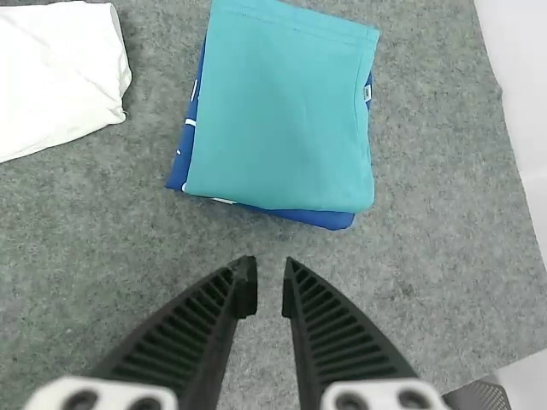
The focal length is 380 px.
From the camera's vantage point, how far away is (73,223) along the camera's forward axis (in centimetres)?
26.9

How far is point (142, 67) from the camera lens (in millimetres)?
304

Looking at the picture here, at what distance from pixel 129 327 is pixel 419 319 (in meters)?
0.255

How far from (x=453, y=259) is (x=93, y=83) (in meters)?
0.362

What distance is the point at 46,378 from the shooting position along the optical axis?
24.8 cm

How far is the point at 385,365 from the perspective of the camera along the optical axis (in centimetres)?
8.4

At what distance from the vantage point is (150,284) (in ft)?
0.922

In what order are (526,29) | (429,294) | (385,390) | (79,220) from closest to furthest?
(385,390) → (79,220) → (429,294) → (526,29)

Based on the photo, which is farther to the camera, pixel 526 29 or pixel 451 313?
pixel 526 29

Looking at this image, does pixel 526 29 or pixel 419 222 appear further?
pixel 526 29

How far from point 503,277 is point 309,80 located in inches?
11.73

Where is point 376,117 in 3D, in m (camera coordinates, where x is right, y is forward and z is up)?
(0.095, 0.385, 0.088)

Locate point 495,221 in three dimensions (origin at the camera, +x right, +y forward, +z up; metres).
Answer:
(0.234, 0.424, -0.018)

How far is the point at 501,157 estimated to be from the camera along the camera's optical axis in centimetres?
44.4

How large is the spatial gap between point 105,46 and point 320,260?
242 millimetres

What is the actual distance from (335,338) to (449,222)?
1.134 feet

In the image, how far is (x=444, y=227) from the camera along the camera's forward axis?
1.298ft

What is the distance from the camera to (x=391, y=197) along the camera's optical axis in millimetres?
377

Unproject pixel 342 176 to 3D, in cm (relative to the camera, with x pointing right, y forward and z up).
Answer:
(4.7, 29.6, 2.2)

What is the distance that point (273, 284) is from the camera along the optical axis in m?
0.317

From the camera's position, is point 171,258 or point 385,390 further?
point 171,258

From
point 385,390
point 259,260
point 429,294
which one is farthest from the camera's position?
point 429,294

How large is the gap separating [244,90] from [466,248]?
27.8 centimetres
